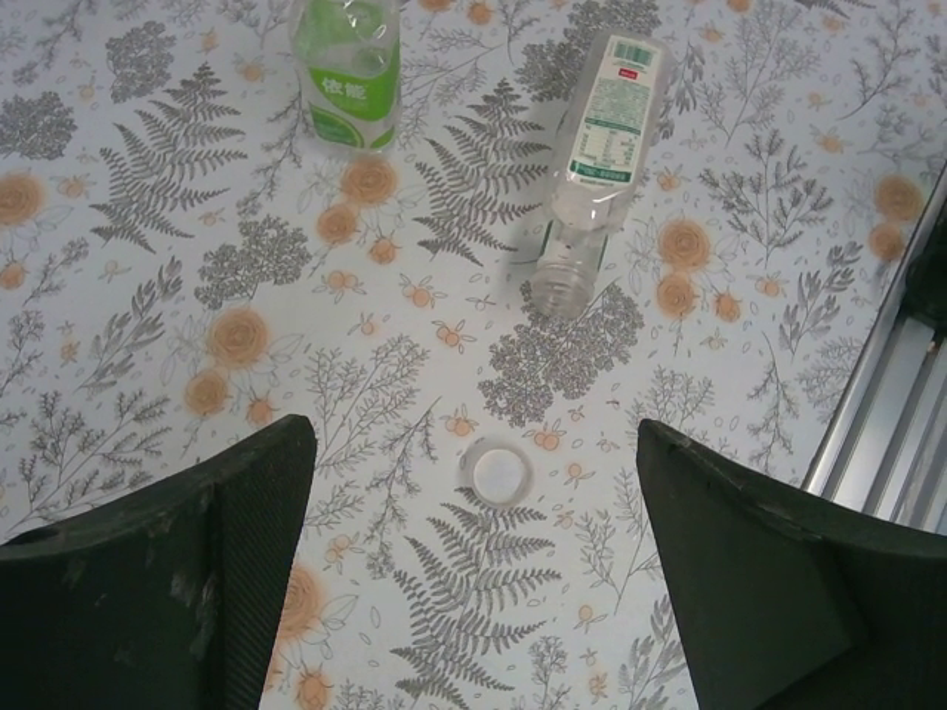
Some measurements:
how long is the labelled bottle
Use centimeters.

About 19.9 cm, I think.

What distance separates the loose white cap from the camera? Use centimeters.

The camera is 38.1 cm from the loose white cap.

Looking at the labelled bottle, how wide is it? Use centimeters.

That'd be about 5.4 cm.

